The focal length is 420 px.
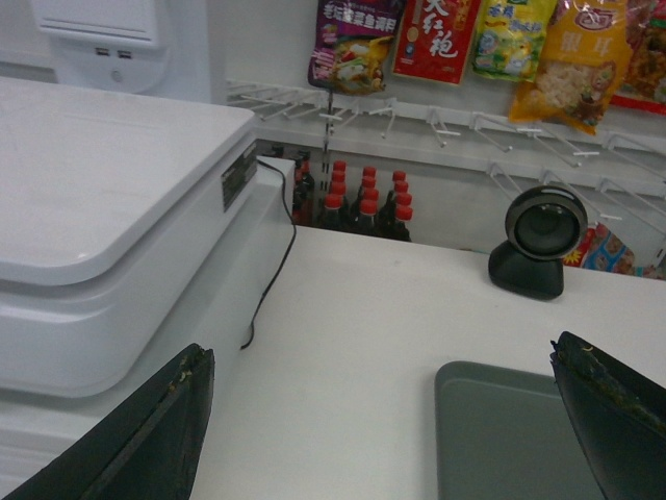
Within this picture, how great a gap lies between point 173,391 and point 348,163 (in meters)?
0.980

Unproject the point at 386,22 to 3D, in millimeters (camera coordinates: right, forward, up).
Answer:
(91, 824, 466)

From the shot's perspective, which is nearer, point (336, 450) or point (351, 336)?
point (336, 450)

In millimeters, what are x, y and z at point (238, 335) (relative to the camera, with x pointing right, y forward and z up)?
(-91, 376, -69)

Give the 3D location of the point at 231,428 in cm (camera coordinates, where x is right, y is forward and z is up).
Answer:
(-8.6, 33.2, -13.5)

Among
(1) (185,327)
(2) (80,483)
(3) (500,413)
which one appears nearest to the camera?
(2) (80,483)

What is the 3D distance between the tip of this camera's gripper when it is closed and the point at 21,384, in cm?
17.2

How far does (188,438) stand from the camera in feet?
0.294

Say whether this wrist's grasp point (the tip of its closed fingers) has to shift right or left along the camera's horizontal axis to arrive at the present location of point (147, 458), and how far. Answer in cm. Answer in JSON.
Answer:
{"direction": "left", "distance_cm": 4.3}

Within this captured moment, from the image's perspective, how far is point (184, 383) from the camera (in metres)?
0.085

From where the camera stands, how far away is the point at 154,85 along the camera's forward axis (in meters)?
0.468

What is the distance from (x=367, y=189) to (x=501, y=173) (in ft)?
1.151

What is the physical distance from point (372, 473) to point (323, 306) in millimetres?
200

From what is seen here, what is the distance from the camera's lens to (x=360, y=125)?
979 mm

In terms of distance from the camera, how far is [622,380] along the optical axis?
80 mm

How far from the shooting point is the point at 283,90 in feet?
3.090

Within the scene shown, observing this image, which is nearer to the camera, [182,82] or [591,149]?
[182,82]

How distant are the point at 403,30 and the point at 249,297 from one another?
0.709 meters

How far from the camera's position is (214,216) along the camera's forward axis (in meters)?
0.308

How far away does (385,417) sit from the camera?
1.170ft

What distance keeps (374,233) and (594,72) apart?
546 mm

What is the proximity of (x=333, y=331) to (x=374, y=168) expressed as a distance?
62.6 centimetres

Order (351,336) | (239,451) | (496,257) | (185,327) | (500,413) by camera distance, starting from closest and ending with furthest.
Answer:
(185,327), (239,451), (500,413), (351,336), (496,257)

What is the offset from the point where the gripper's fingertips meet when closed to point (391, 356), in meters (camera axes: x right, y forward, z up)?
(0.042, 0.320, -0.076)

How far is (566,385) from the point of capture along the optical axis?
0.313 feet

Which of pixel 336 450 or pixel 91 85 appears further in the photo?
pixel 91 85

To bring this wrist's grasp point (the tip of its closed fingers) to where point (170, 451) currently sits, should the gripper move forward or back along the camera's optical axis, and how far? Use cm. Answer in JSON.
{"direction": "back", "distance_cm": 1.9}
